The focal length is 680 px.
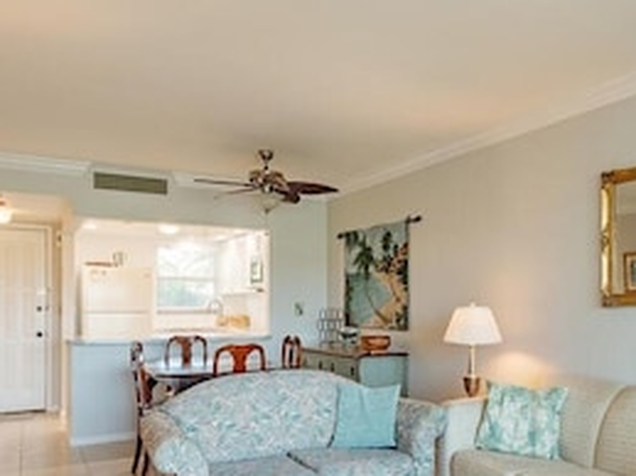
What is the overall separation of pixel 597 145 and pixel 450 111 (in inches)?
40.5

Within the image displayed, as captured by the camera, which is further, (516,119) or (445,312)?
(445,312)

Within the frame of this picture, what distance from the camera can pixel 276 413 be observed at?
368 cm

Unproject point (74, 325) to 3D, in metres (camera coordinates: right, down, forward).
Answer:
(-2.41, 0.95, 7.58)

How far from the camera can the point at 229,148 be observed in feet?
18.9

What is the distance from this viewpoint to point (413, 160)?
5828 millimetres

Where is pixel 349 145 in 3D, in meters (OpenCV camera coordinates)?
(0.31, -0.71, 5.56)

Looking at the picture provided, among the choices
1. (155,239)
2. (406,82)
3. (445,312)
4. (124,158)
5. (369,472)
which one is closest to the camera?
(369,472)

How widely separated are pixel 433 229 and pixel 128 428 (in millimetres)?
3469

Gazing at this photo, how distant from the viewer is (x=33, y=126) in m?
5.36

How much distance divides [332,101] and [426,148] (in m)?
1.33

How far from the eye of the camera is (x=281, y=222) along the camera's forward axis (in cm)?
744

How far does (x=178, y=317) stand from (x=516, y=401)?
5.66m

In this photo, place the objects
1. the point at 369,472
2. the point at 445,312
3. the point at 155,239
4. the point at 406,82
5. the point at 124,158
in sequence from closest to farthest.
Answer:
1. the point at 369,472
2. the point at 406,82
3. the point at 445,312
4. the point at 124,158
5. the point at 155,239

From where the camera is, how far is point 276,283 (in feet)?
24.1

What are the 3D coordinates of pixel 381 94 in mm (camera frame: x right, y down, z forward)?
(426, -852, 4196)

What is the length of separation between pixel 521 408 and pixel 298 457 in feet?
3.96

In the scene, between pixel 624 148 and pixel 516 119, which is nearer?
pixel 624 148

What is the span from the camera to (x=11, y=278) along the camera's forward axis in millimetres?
8457

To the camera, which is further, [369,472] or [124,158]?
[124,158]

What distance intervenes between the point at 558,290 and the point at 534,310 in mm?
278

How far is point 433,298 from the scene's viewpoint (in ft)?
18.1

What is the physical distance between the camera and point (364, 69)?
379cm
